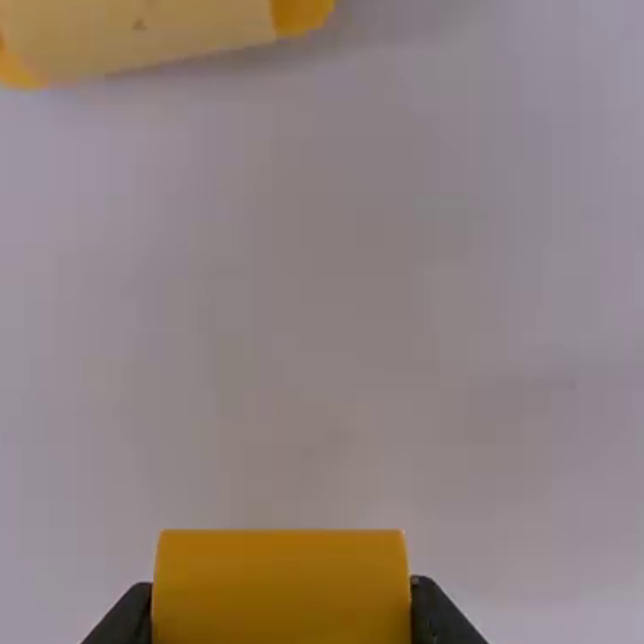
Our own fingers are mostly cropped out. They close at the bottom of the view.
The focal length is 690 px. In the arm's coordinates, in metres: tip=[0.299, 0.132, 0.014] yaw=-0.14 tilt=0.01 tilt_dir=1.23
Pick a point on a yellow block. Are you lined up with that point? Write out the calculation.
Yellow block: at (281, 643)
Spot straight below the gripper: (279, 620)
Gap right in the picture: about 0.001 m
Gap up in the picture: about 0.007 m (as if seen from straight overhead; perspective puts the point's pixel below the landing spot)
Picture right, in the arm's axes = (cos(yaw), sin(yaw)) = (cos(-0.14), sin(-0.14)) = (0.990, -0.140)
Picture up, in the arm's axes = (-sin(yaw), cos(yaw)) = (0.140, 0.990)
Move = gap right * picture right + gap up * picture up = 0.001 * (0.990, -0.140) + 0.007 * (0.140, 0.990) = (0.002, 0.007) m
Target = tip + move = (0.299, 0.132) + (0.002, 0.007) = (0.301, 0.139) m
Distance to move = sqrt(0.002^2 + 0.007^2) = 0.007 m
Lined up (within 0.02 m)? 0.007 < 0.02, so yes
